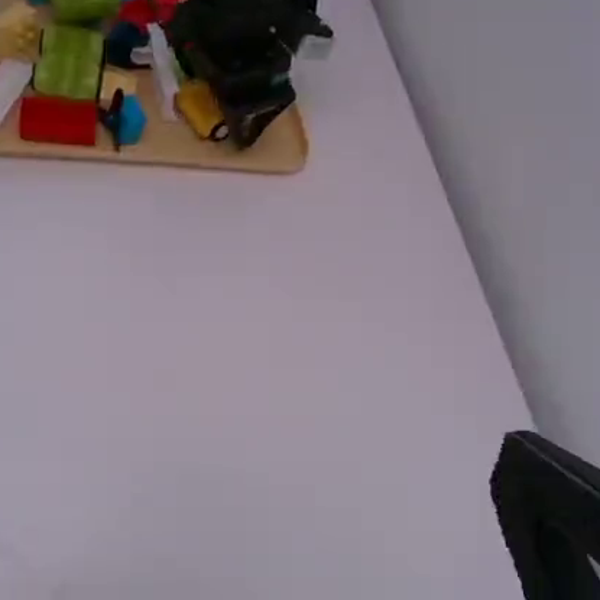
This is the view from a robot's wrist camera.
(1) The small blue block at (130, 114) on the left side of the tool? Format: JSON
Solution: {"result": true}
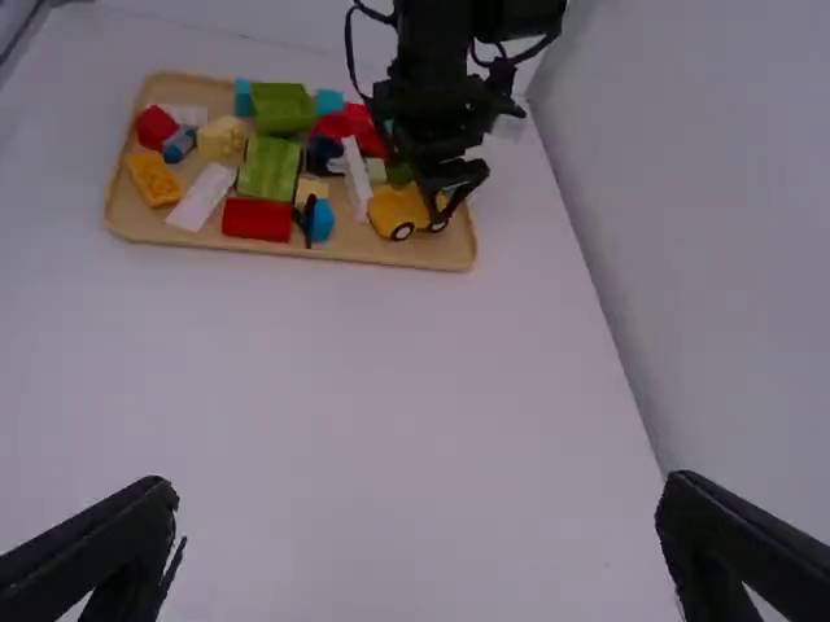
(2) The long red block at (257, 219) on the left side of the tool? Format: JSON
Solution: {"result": true}
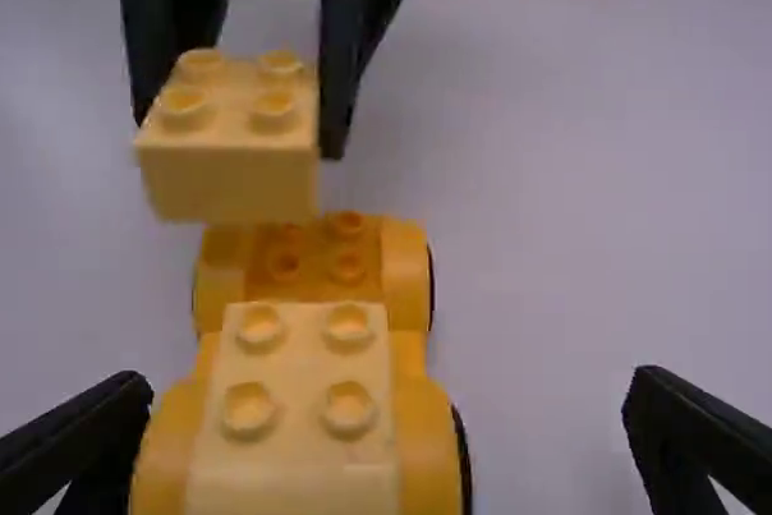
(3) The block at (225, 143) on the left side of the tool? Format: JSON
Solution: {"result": true}
